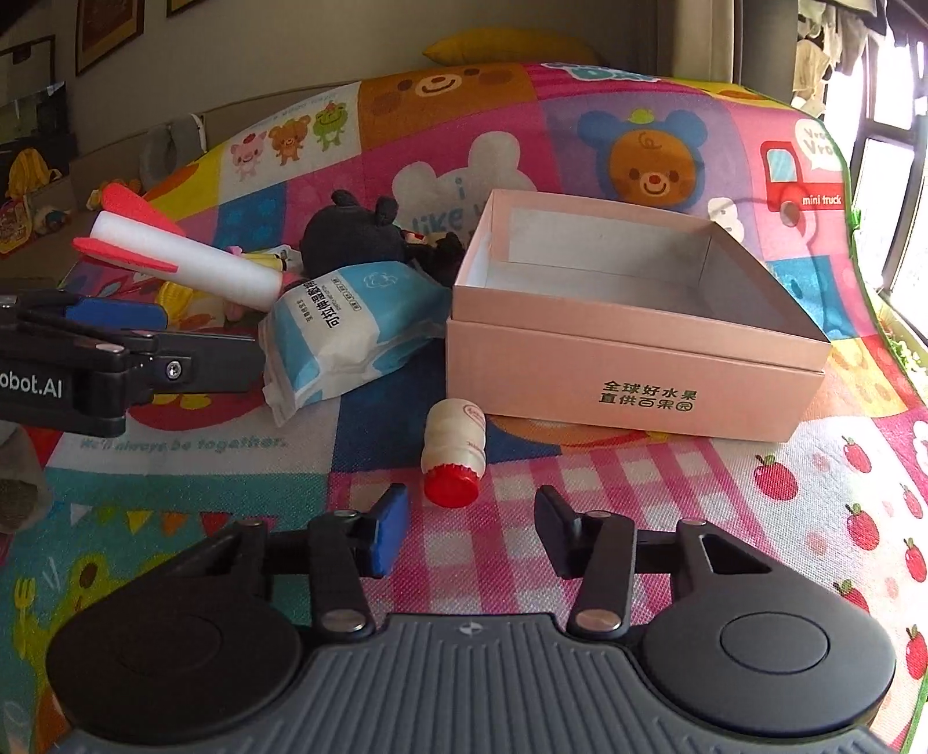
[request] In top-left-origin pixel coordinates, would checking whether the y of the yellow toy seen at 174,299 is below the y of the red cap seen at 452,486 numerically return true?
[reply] yes
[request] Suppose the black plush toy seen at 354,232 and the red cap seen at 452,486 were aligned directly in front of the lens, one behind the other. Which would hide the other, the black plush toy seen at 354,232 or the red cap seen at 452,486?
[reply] the red cap
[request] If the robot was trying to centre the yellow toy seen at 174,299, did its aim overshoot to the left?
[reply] no
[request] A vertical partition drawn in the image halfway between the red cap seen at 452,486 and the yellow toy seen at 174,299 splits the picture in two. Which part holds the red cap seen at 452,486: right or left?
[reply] right
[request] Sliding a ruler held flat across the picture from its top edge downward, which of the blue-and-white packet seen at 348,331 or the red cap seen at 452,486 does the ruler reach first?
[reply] the blue-and-white packet
